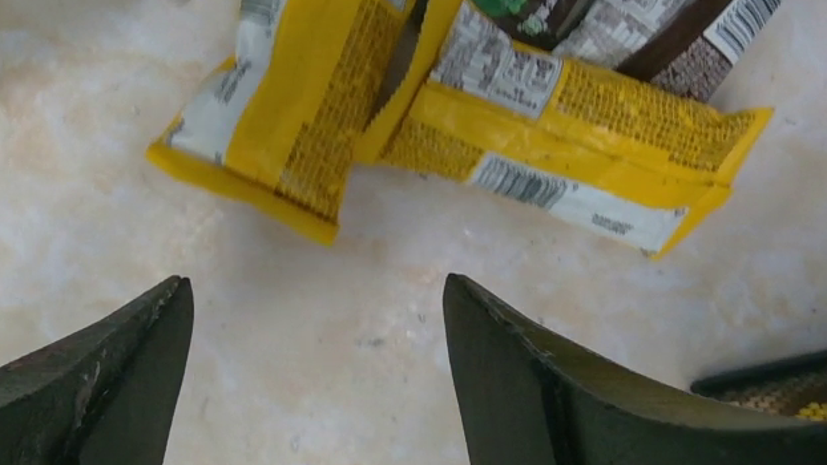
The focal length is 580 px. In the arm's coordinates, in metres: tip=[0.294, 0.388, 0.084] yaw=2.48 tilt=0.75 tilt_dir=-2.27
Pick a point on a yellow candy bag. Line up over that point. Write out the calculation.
Yellow candy bag: pixel (513, 120)
Spot straight below the gripper: (313, 241)
Gap right in the image ≈ 0.062 m
Gap up in the image ≈ 0.044 m
Image right, in the arm's axes = (cos(yaw), sin(yaw)) = (cos(2.48), sin(2.48)) = (-0.789, 0.614)
Image up, in the arm's axes = (-sin(yaw), cos(yaw)) = (-0.614, -0.789)
Move = gap right × image right + gap up × image up = 0.062 × (-0.789, 0.614) + 0.044 × (-0.614, -0.789) = (-0.076, 0.003) m
Goal = tip + move = (0.294, 0.388) + (-0.076, 0.003) = (0.218, 0.391) m
Distance to move = √((-0.076)² + 0.003²) = 0.076 m
Lined up before the move (within 0.02 m)? 0.076 ≥ 0.02, so no
